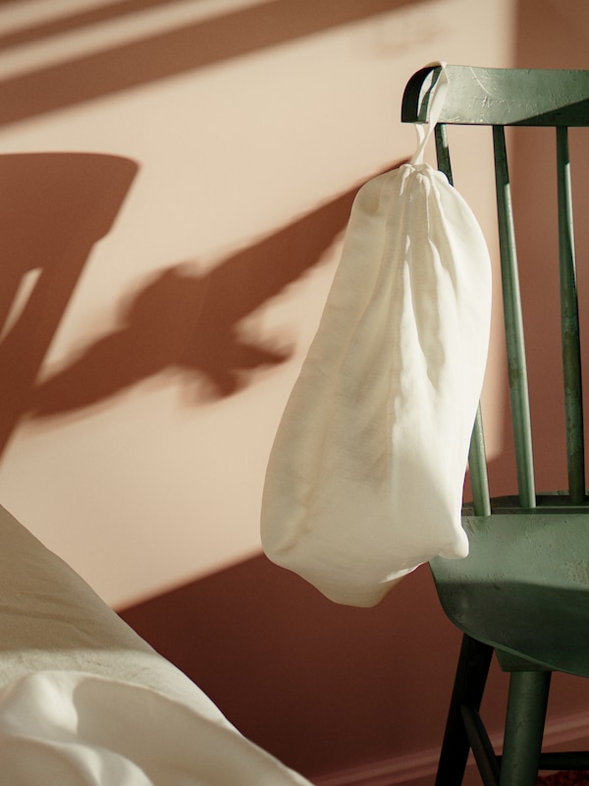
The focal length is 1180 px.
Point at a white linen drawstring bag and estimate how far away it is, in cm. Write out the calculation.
Location: (387, 393)
Endpoints: (340, 601), (442, 75)
Size in pixels = √((442 - 340)² + (601 - 75)²) = 536 px
True size ≈ 49.0 cm
Depth = focal length × true size / size in pixels = 1180 × 49.0 / 536 = 107.9 cm
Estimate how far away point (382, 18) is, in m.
1.256
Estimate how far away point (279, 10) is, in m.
1.225
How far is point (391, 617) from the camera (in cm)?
144.7
